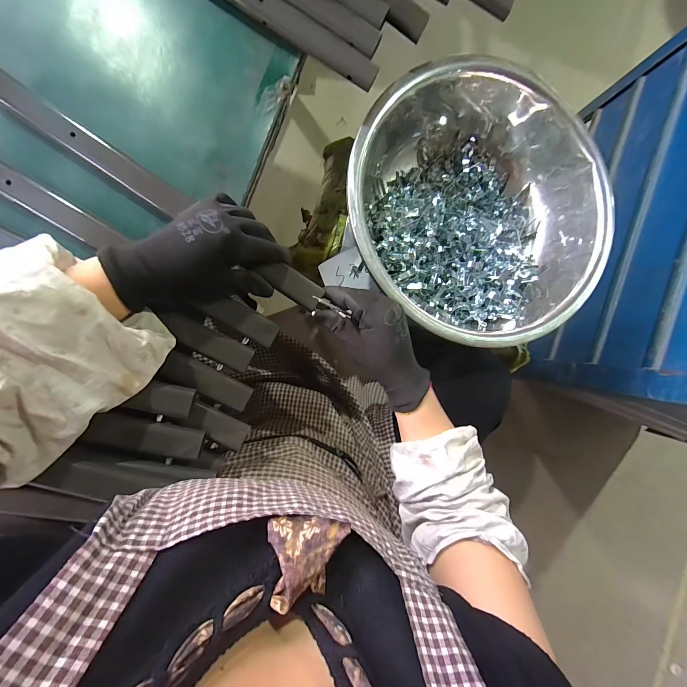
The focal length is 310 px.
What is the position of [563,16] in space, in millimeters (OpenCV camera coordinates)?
(839, -1246, 1169)

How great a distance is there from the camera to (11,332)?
0.677 feet

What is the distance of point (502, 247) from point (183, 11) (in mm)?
488

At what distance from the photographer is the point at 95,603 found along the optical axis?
0.15 metres

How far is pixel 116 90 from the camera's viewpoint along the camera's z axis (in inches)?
12.62

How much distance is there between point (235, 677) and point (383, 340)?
253mm

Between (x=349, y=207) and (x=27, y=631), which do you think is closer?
(x=27, y=631)

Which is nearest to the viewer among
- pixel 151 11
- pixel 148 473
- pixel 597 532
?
pixel 148 473

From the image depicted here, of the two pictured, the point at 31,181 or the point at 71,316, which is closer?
the point at 71,316

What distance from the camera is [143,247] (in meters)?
0.26

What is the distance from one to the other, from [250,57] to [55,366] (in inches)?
14.42

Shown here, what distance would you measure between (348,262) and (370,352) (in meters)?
0.22

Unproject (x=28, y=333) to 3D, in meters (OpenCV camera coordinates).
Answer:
(-0.216, -0.007, 0.211)

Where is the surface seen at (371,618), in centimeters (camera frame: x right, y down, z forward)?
(1.7, 17.0, 19.0)

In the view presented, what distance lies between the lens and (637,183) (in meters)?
0.79

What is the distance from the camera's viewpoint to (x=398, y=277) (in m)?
0.46

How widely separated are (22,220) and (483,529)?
1.767 ft

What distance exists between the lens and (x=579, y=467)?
1366 mm

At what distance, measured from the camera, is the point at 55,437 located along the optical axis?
0.24 meters

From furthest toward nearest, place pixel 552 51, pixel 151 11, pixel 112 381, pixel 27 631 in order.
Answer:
pixel 552 51, pixel 151 11, pixel 112 381, pixel 27 631

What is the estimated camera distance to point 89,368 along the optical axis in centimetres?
23.2

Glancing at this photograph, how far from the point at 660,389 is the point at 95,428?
2.959 feet
